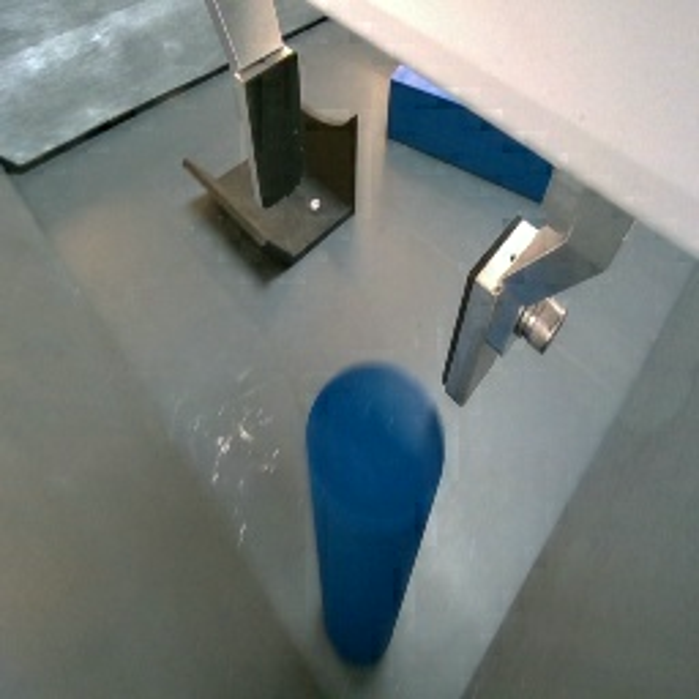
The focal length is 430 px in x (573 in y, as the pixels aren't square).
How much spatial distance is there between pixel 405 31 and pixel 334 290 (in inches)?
11.04

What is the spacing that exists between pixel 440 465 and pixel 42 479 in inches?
7.61

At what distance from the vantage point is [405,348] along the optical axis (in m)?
0.329

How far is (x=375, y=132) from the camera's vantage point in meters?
0.474

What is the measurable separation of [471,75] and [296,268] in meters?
0.304

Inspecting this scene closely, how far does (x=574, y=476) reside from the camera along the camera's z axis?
0.913ft

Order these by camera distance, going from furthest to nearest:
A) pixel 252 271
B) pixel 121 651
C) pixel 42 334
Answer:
pixel 252 271, pixel 42 334, pixel 121 651

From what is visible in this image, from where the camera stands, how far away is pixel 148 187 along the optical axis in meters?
0.428

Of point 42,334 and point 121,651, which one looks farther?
point 42,334

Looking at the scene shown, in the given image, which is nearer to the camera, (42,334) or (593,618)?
(593,618)

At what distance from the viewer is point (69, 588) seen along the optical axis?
6.94 inches

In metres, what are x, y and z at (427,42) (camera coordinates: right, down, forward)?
(0.015, -0.042, 0.076)

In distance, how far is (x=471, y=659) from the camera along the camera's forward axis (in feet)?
0.750

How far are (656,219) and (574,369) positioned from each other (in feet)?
0.955

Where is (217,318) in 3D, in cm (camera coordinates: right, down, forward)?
(-10.1, -1.9, 34.4)

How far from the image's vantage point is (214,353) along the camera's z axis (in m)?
0.327

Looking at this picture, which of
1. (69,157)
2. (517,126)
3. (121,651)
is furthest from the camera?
(69,157)

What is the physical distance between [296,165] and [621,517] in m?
0.221

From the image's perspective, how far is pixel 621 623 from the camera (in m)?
0.191

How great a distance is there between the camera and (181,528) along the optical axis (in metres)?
0.233

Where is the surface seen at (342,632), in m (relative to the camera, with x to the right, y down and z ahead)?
(0.000, 0.099, 0.197)

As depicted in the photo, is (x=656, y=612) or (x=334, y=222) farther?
(x=334, y=222)

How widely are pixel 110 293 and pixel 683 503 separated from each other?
40.7cm
